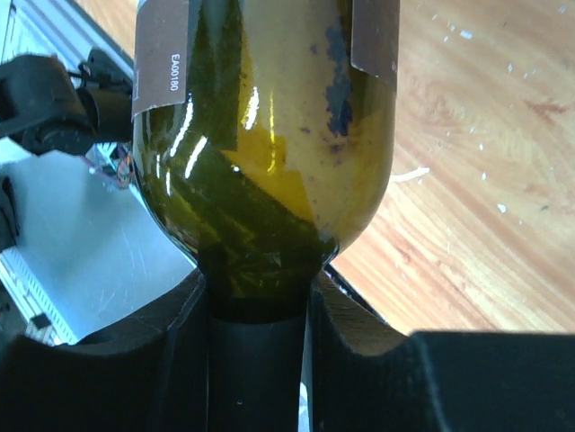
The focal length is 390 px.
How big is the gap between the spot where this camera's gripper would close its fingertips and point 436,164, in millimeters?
205

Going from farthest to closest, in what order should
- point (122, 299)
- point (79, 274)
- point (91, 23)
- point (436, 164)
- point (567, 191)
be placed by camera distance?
1. point (79, 274)
2. point (122, 299)
3. point (91, 23)
4. point (436, 164)
5. point (567, 191)

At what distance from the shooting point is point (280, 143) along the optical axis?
0.083 meters

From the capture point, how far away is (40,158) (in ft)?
1.984

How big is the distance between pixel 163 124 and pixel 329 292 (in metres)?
0.059

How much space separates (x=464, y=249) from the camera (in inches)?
11.89

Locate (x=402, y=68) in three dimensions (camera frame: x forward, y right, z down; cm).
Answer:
(29.9, 8.9, -11.4)

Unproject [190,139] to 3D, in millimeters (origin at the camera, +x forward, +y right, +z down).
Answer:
(86, -22, -17)

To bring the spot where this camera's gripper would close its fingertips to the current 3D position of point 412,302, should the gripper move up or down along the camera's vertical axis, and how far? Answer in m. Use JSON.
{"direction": "down", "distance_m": 0.055}

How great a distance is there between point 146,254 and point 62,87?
0.232m

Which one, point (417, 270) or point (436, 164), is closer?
point (436, 164)

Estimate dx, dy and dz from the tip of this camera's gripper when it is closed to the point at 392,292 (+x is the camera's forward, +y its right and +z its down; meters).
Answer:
(0.192, 0.101, 0.049)

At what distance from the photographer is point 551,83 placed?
0.254 meters

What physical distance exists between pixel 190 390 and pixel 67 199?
0.590 m

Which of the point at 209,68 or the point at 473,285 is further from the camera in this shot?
the point at 473,285

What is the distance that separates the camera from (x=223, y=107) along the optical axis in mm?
82

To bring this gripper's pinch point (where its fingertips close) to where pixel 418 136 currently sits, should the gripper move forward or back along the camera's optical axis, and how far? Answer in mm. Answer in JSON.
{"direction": "forward", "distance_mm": 154}

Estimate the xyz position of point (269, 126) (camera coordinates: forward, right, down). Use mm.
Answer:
(82, -4, -19)

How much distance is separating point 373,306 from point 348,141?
0.289 m

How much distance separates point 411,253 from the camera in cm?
32.4

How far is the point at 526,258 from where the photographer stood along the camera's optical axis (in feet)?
0.923

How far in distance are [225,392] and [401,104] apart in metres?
0.265

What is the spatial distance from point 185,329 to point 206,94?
0.052m

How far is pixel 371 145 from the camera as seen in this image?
3.65 inches

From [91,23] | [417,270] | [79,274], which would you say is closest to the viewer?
[417,270]

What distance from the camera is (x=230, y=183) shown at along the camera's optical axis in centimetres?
8.6
